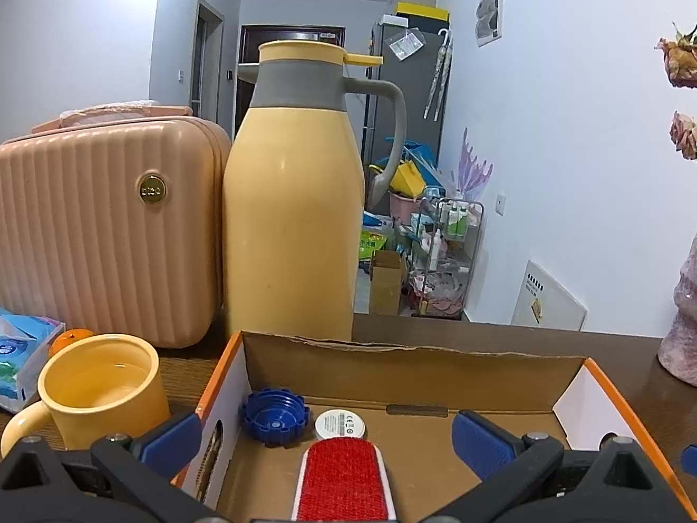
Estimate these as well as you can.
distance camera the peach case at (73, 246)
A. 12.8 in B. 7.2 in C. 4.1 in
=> A
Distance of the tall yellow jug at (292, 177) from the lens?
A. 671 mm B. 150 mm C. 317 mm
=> C
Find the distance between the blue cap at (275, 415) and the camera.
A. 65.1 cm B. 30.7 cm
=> B
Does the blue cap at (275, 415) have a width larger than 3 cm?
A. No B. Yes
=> B
